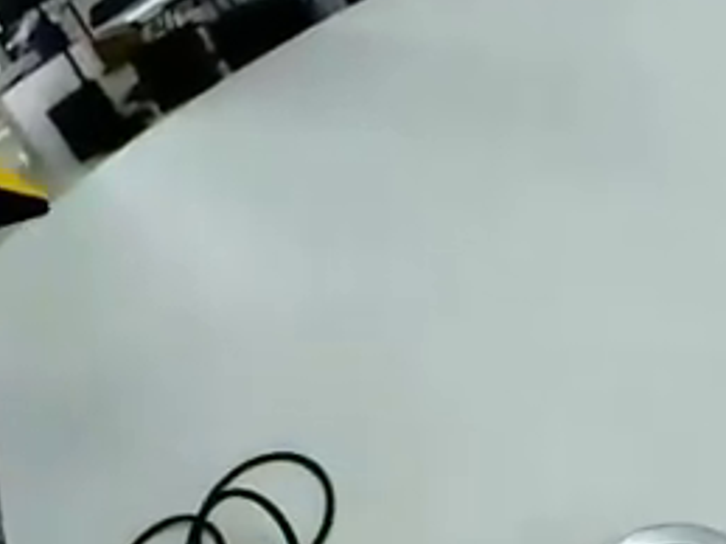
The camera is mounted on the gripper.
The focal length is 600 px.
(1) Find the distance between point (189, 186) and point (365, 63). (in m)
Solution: 0.163 m.
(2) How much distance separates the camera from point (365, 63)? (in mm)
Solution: 425 mm.
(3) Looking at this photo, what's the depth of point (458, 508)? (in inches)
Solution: 5.4 in.
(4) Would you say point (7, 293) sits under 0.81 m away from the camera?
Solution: Yes.
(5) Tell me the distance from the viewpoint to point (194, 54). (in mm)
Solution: 3168 mm.
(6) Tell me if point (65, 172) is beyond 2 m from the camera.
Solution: Yes.
